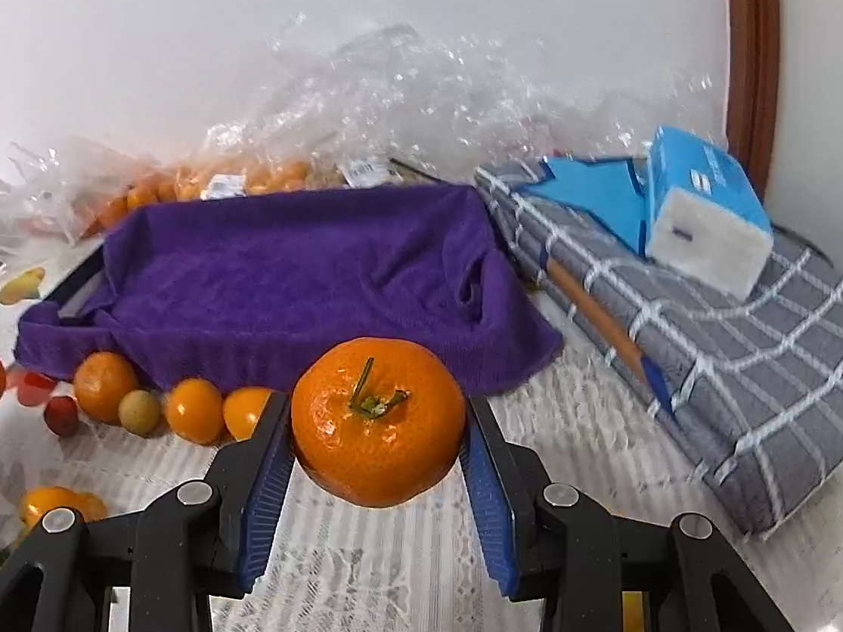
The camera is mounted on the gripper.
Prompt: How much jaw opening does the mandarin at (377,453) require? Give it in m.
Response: 0.040 m wide.

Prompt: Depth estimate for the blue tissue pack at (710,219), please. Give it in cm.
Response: About 23.8 cm from the camera.

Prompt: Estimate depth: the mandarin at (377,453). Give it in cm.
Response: Its depth is about 9.3 cm.

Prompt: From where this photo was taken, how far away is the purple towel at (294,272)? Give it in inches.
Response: Around 13.8 in.

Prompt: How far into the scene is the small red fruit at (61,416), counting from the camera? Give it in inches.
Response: The depth is 8.7 in.

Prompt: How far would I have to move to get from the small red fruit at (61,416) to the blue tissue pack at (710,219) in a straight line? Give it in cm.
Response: Estimated: 41.3 cm.

